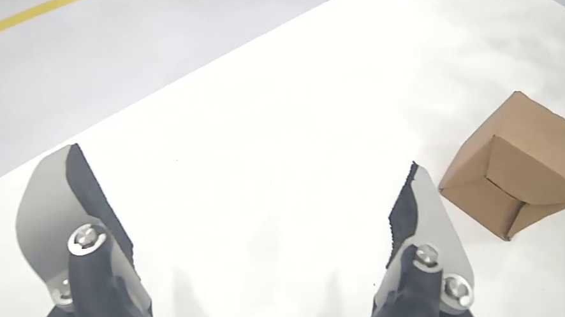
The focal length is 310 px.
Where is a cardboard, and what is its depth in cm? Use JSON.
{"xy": [526, 164], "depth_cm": 22.2}
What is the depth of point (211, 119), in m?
0.321
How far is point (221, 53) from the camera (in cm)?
133.3
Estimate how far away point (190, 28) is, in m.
1.424
